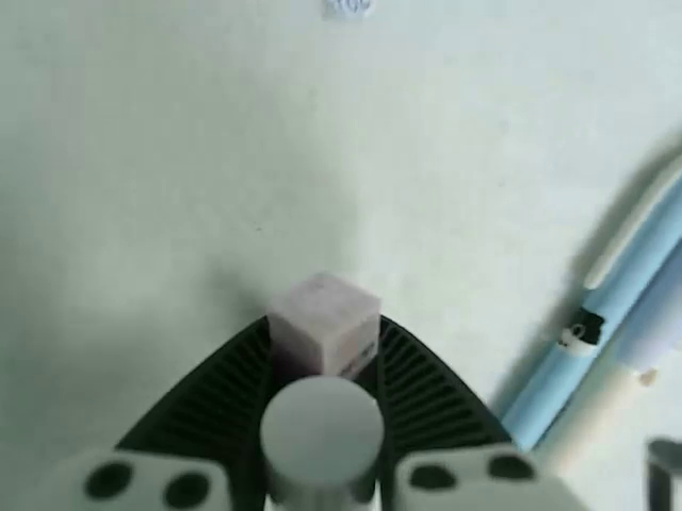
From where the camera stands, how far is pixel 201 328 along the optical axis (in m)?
0.15

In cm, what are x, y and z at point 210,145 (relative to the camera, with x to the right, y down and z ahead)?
(-4.0, -3.1, 13.7)

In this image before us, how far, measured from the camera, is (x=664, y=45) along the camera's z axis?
0.14 metres

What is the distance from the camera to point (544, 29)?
13.3 cm

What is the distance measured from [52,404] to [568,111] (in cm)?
18.0

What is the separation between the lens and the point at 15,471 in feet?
0.51

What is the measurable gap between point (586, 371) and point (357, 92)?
111mm

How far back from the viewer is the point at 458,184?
14.2 cm

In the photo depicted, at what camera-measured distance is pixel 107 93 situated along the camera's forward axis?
5.20 inches

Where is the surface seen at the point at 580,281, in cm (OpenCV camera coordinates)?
(7.1, 0.8, 15.0)

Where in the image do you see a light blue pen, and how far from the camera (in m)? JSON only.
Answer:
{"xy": [597, 330], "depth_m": 0.147}

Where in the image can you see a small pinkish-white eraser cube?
(321, 306)

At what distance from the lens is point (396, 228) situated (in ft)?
0.47

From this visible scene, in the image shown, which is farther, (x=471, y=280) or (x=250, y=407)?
(x=471, y=280)

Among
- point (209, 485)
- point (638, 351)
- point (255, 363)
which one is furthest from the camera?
point (638, 351)

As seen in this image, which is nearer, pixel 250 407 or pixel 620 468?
pixel 250 407

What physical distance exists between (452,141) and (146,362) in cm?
11.5

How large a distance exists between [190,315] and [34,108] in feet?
0.23

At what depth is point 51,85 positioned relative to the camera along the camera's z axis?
13.1 centimetres
